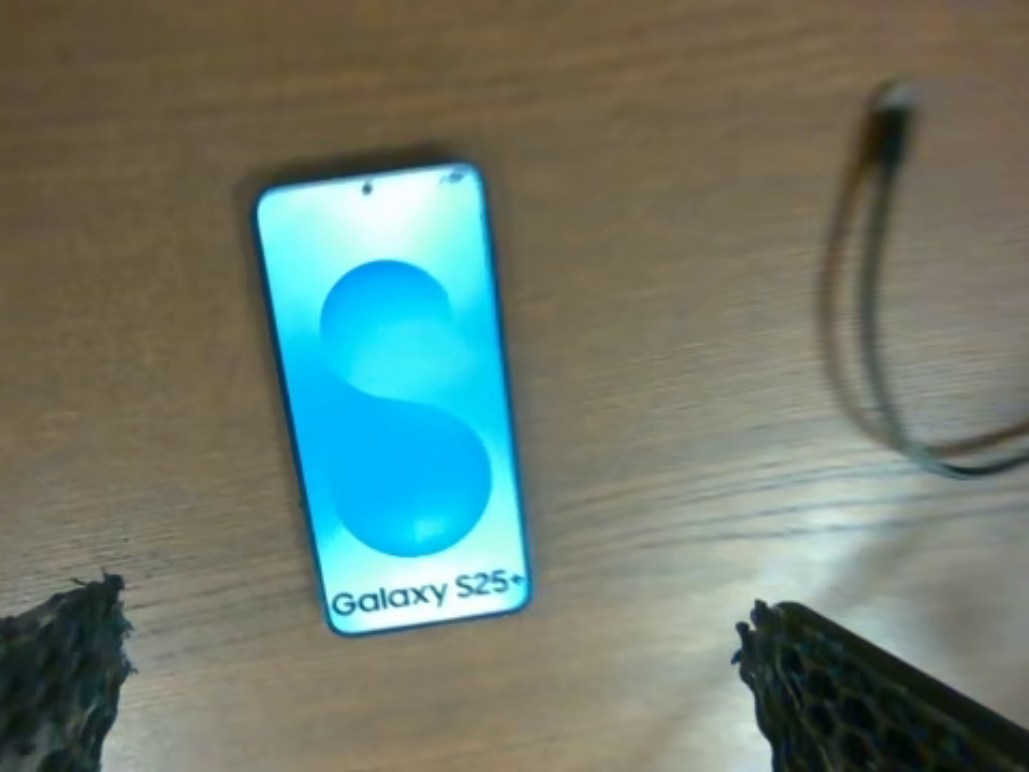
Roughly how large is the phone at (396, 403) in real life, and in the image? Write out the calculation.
Physical span ≈ 16.0 cm
Endpoints: (365, 175), (426, 623)
Span in the image = √((426 − 365)² + (623 − 175)²) = 452 px
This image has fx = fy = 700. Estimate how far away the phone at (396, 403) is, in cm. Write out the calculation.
Distance = focal length × physical span ÷ span in the image = 700 × 16.0 ÷ 452 = 24.8 cm
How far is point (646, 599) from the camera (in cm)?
27.2
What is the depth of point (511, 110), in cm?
23.7
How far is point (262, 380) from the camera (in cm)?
24.7
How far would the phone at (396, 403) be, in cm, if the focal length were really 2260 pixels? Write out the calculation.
Distance = focal length × physical span ÷ span in the image = 2260 × 16.0 ÷ 452 = 80.0 cm
